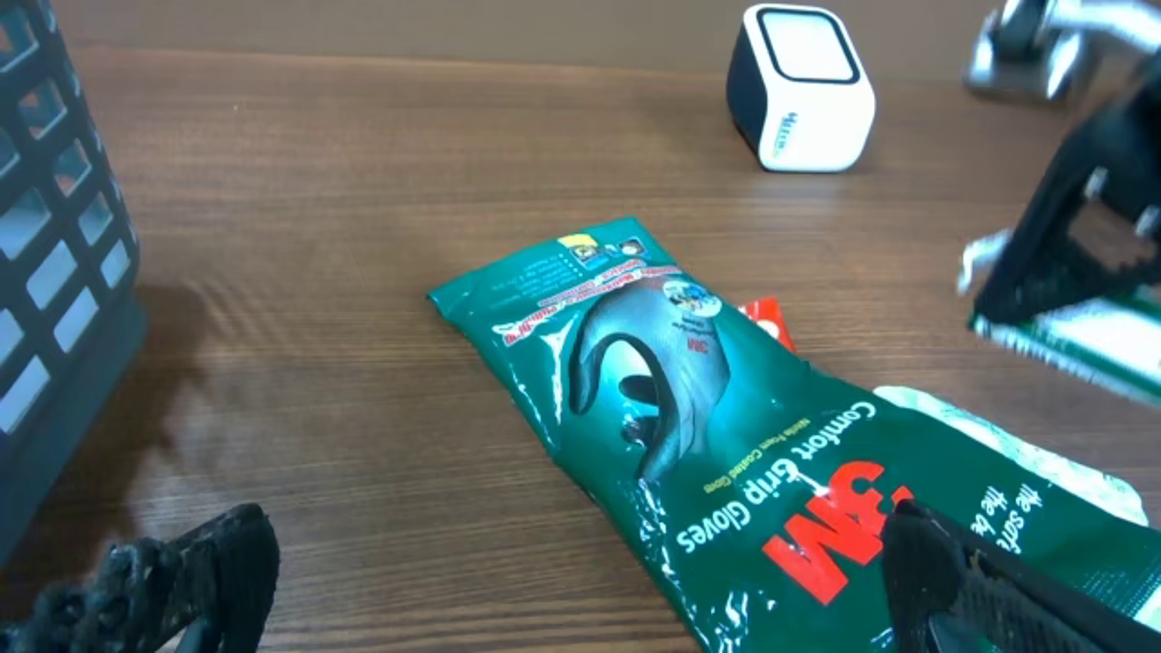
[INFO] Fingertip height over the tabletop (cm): 13.5
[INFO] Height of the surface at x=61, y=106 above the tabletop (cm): 11.5
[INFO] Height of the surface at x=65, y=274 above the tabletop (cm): 7.0
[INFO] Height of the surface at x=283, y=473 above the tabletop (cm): 0.0
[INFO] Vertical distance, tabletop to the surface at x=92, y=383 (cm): 1.7
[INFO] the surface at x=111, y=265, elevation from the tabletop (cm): 5.4
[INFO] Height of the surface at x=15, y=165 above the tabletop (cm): 11.2
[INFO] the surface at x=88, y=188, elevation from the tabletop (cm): 8.5
